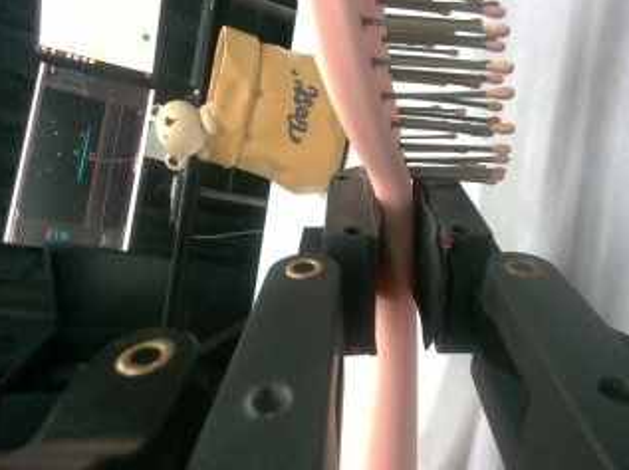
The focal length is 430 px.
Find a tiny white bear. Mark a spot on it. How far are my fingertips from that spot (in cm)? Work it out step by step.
Where the fingertips would meet: at (386, 214), depth ≈ 10.8 cm
Tiny white bear: at (183, 123), depth ≈ 21.4 cm
Ahead = object depth - fingertip depth = 21.4 - 10.8 = 10.6 cm
Right of the fingertips ≈ -9.7 cm
Down from the fingertips ≈ -5.0 cm
Straight-line distance = sqrt(ahead^2 + right^2 + down^2) = sqrt(10.6^2 + (-9.7)^2 + (-5.0)^2) = 15.2 cm
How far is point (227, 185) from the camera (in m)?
1.665
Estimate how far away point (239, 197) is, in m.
1.660
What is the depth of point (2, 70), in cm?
152.0
